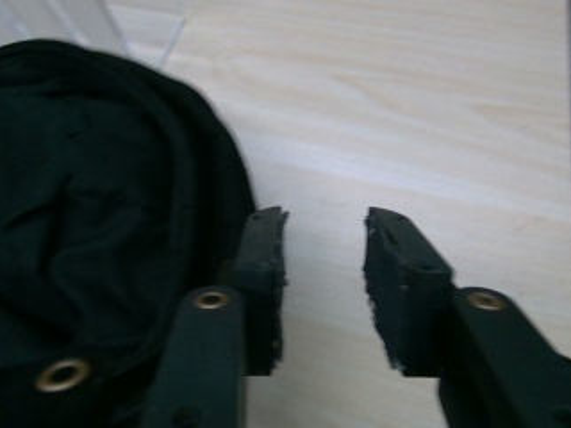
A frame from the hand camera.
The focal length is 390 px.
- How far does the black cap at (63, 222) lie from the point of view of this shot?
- The camera sees the black cap at (63, 222) at a depth of 15.6 centimetres.
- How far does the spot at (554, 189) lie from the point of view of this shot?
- The camera sees the spot at (554, 189) at a depth of 21.0 centimetres.
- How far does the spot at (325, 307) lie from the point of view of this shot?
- The camera sees the spot at (325, 307) at a depth of 19.3 centimetres.
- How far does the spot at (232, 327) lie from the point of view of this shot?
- The camera sees the spot at (232, 327) at a depth of 6.4 centimetres.
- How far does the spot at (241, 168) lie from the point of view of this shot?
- The camera sees the spot at (241, 168) at a depth of 17.0 centimetres.
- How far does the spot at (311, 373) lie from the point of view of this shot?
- The camera sees the spot at (311, 373) at a depth of 18.2 centimetres.
